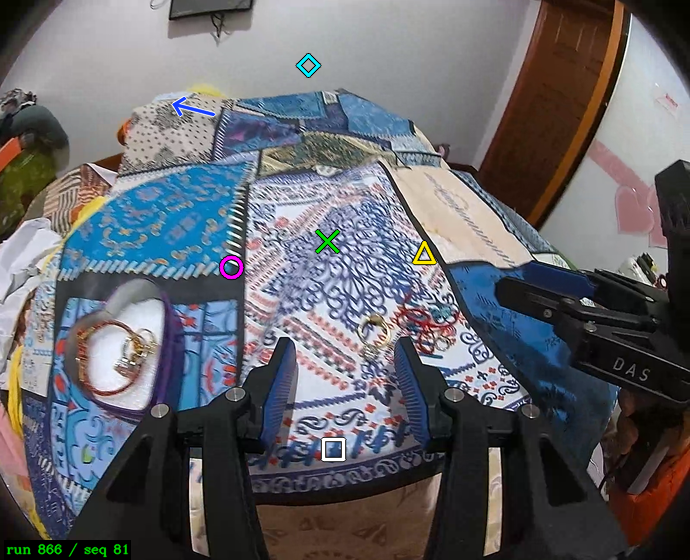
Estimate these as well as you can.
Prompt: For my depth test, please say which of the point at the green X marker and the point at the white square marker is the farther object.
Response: the point at the green X marker

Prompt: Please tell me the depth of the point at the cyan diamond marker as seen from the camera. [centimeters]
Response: about 104.9 centimeters

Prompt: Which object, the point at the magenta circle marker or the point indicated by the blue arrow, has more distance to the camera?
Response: the point indicated by the blue arrow

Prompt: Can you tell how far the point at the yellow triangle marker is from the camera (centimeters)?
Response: about 21.0 centimeters

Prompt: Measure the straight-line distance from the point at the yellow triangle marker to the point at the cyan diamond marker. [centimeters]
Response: about 140.1 centimeters

